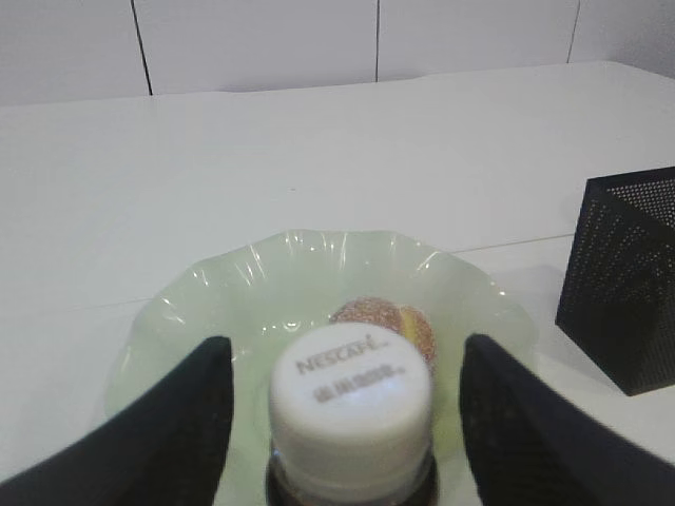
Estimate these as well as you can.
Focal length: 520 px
The Euclidean distance from the gripper fingertips to the coffee seen at (x=350, y=412) is 3.0 centimeters.
